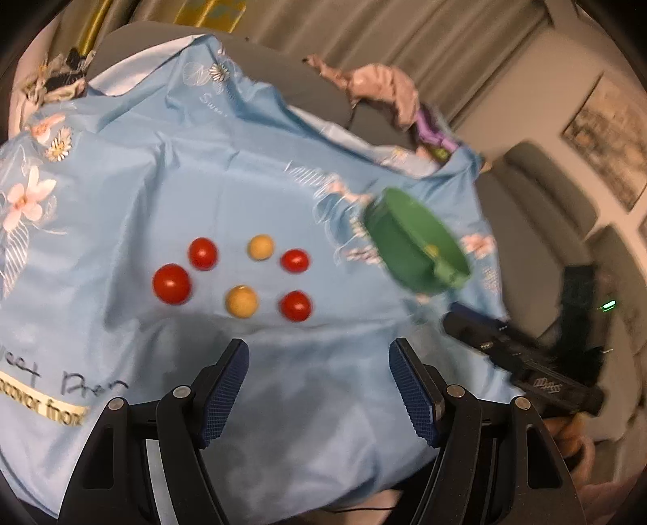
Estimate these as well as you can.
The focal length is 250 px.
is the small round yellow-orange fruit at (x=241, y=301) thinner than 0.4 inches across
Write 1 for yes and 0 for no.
0

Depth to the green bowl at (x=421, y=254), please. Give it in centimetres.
30.8 centimetres

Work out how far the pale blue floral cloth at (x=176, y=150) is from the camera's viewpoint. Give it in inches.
10.2 inches

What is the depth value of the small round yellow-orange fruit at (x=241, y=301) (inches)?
7.3 inches

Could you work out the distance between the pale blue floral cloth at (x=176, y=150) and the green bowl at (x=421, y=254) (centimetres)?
35.6 centimetres

